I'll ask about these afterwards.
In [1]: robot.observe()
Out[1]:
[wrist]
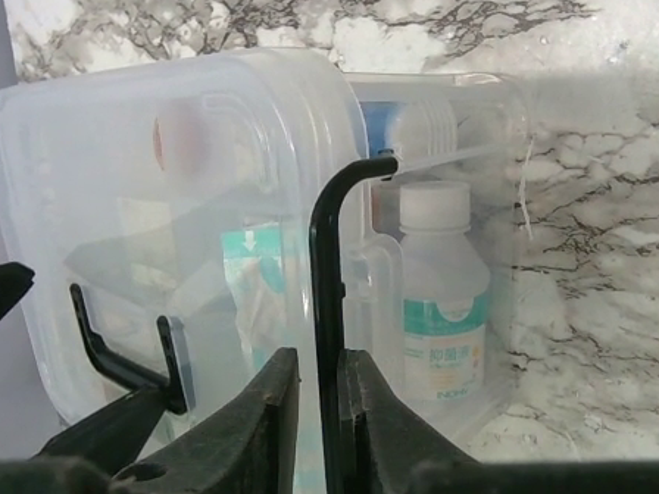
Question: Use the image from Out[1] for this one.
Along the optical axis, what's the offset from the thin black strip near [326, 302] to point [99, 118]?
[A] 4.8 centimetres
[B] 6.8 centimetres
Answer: [B] 6.8 centimetres

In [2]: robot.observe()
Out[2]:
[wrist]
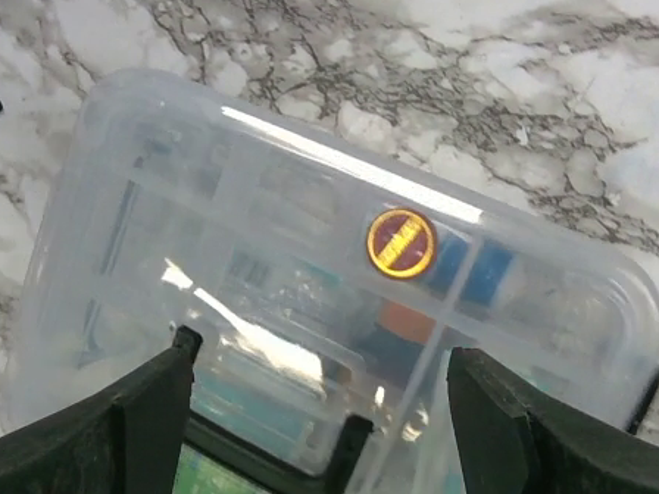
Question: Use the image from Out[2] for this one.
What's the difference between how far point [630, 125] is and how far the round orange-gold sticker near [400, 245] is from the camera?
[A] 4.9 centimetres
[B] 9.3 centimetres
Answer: [B] 9.3 centimetres

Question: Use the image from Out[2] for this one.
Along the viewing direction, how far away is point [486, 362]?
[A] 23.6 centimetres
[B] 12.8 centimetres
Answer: [B] 12.8 centimetres

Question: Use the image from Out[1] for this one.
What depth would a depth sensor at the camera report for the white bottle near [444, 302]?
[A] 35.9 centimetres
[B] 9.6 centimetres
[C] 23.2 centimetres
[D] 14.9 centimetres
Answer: [C] 23.2 centimetres

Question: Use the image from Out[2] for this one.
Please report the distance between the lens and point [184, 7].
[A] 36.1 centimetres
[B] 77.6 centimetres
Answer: [A] 36.1 centimetres

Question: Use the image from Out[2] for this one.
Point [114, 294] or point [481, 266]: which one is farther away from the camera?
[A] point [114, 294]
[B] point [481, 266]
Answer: [A] point [114, 294]

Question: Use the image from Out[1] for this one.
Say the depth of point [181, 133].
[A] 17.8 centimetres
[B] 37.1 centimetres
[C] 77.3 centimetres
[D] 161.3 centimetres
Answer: [A] 17.8 centimetres

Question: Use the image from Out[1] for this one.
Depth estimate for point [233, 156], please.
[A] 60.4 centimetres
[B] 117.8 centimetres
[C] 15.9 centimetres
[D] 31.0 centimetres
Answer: [C] 15.9 centimetres

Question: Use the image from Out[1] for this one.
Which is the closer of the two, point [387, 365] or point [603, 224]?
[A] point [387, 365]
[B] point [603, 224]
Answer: [A] point [387, 365]

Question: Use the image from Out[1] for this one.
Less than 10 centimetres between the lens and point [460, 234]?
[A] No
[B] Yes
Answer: [A] No

